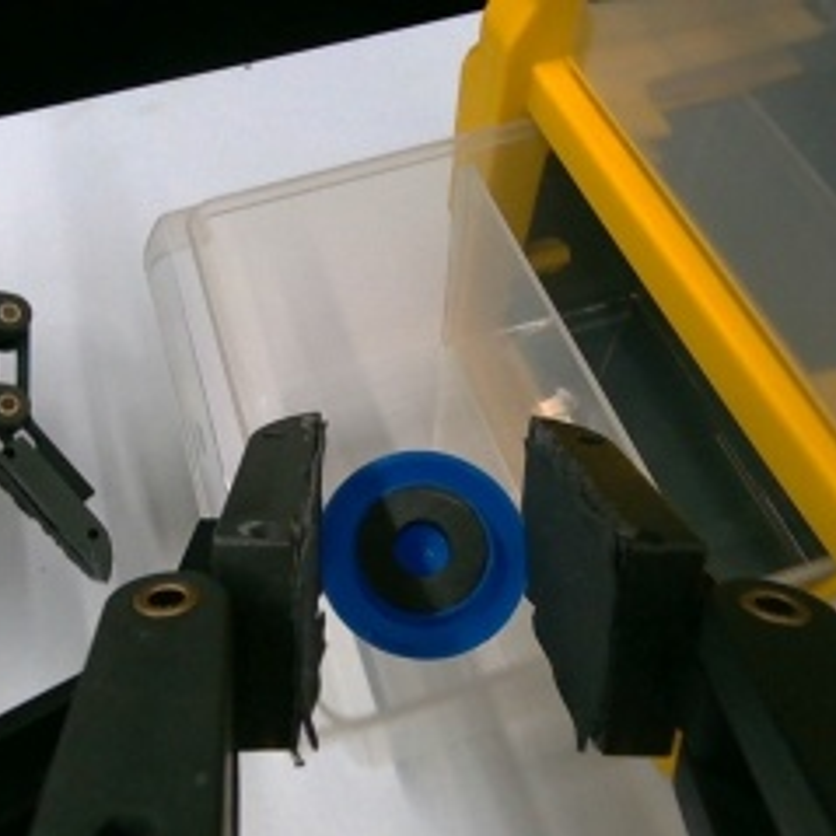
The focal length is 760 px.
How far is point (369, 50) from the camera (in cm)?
37.3
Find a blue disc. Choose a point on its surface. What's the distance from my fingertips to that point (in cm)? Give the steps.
Where the fingertips would meet: pixel (408, 464), depth ≈ 11.2 cm
Blue disc: pixel (438, 547), depth ≈ 8.6 cm
Ahead = object depth - fingertip depth = 8.6 - 11.2 = -2.6 cm
Right of the fingertips ≈ 0.1 cm
Down from the fingertips ≈ 0.8 cm
Straight-line distance = √(ahead² + right² + down²) = √((-2.6)² + 0.1² + 0.8²) = 2.7 cm
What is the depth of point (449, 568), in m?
0.085
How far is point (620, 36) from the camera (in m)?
0.154
